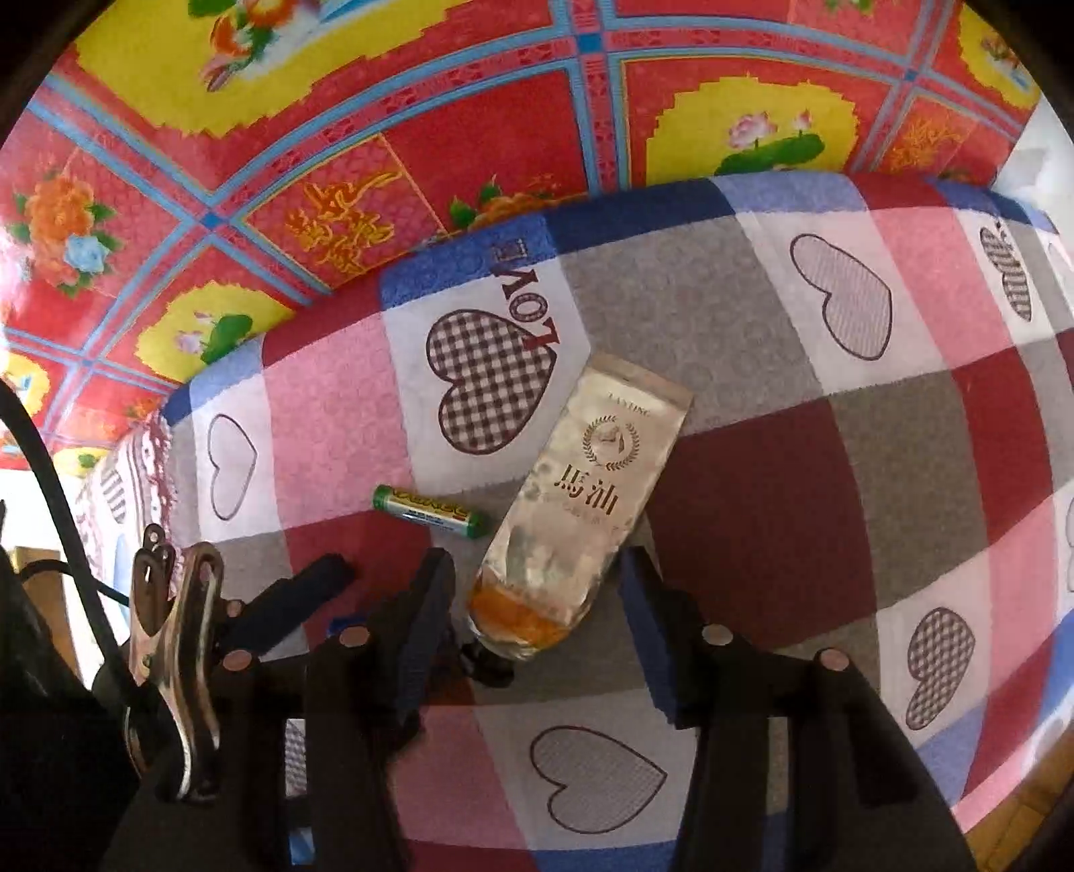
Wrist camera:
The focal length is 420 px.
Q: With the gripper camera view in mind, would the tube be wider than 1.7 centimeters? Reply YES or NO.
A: YES
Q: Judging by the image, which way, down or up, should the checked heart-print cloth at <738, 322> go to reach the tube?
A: Down
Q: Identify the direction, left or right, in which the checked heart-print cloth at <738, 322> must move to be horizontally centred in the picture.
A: Left
